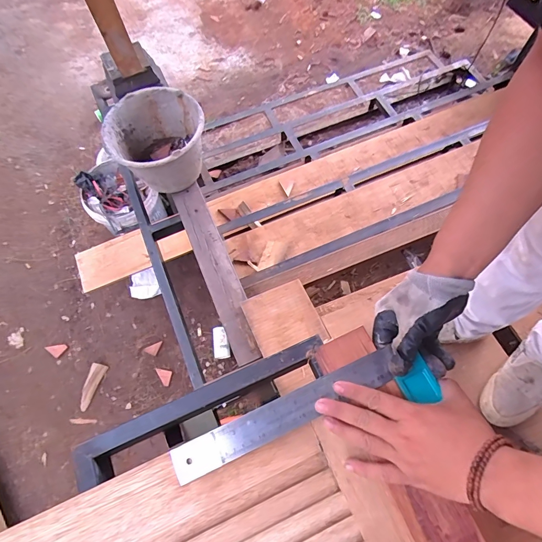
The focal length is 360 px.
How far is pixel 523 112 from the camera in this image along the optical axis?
1.142 feet

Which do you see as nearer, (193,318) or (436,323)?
(436,323)

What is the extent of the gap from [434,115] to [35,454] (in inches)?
89.42

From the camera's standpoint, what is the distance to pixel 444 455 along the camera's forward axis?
13.05 inches

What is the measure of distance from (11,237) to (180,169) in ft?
3.63

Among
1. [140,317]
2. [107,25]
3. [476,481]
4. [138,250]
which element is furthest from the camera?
[140,317]

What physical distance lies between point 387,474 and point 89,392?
1409 millimetres

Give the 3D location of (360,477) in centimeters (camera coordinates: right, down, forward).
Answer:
(9.5, 22.0, 37.8)

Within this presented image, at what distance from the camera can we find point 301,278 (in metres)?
1.11

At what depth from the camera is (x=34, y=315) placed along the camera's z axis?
5.060ft

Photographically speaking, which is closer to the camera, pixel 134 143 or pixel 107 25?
pixel 107 25

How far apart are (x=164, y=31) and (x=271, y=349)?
6.922 ft

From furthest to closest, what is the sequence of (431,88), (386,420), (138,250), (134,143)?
(431,88)
(138,250)
(134,143)
(386,420)

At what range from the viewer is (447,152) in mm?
1481

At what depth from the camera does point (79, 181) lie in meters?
1.35

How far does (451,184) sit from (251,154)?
1029 mm

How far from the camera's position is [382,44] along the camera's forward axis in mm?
2328

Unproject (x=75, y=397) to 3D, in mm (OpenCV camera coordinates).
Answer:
(-823, 532, 1495)

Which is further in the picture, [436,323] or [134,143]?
[134,143]

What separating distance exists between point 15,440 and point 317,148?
5.790 feet

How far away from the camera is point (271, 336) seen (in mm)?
942

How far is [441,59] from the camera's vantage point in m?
2.26

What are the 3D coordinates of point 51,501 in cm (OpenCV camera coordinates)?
(-81.7, 85.6, 132.1)
